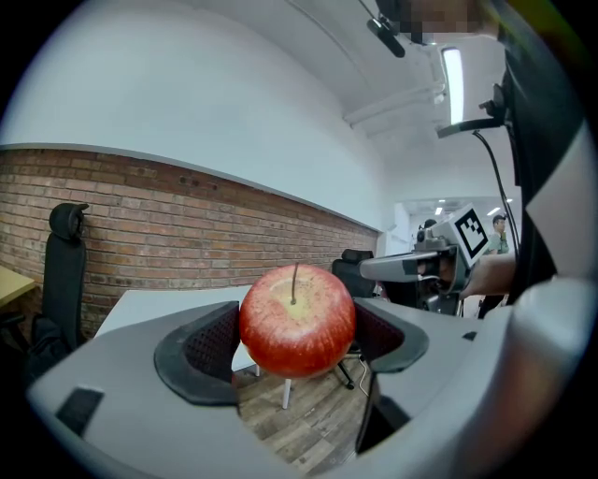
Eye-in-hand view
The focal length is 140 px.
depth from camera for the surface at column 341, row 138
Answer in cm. 139.4
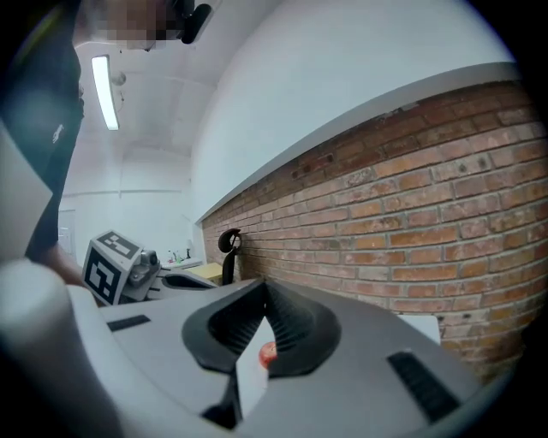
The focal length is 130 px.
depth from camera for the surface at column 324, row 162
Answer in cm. 48.5
